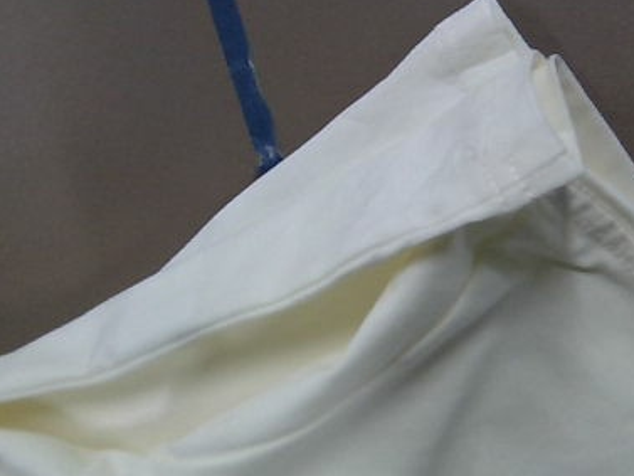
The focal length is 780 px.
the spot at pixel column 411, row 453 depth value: 0.243 m.
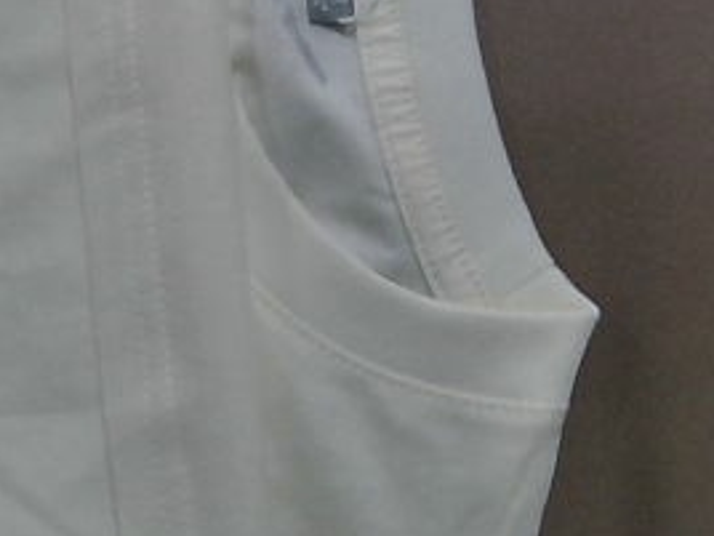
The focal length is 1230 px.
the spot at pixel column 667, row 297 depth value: 0.287 m.
